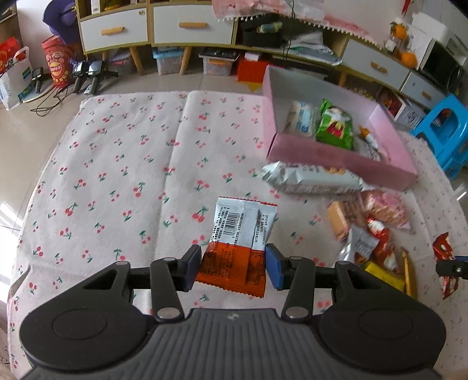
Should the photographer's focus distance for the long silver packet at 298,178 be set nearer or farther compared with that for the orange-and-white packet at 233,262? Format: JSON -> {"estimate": "farther"}
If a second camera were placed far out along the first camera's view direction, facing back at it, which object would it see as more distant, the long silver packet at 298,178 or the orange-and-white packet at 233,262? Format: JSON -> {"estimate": "the orange-and-white packet"}
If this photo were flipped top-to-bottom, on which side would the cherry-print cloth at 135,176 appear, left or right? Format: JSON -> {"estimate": "left"}
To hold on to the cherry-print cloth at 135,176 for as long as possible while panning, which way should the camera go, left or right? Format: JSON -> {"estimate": "left"}
